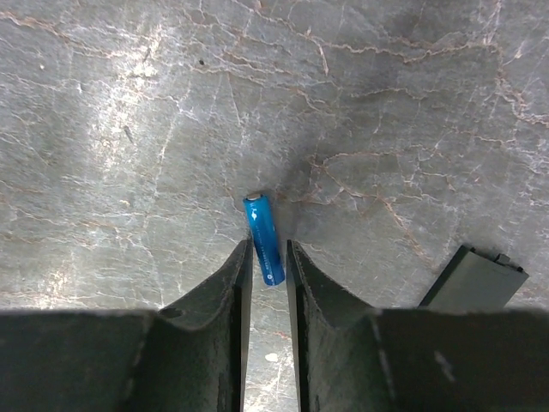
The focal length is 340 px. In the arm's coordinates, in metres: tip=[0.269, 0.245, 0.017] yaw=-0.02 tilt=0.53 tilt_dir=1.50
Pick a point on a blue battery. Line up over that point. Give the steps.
Blue battery: at (264, 239)
Spot straight below the gripper: (267, 247)
Offset right in the image ≈ -0.001 m
Offset up in the image ≈ 0.004 m
Image right, in the arm's axes = (cos(yaw), sin(yaw)) = (cos(-0.02), sin(-0.02)) = (1.000, -0.020)
Image up, in the arm's axes = (-sin(yaw), cos(yaw)) = (0.020, 1.000)
Move = offset right × image right + offset up × image up = -0.001 × (1.000, -0.020) + 0.004 × (0.020, 1.000) = (-0.001, 0.004) m
Goal = tip + move = (0.269, 0.245) + (-0.001, 0.004) = (0.268, 0.249) m
Length of the move = √((-0.001)² + 0.004²) = 0.004 m
Lined up already (within 0.02 m)? 0.004 < 0.02, so yes
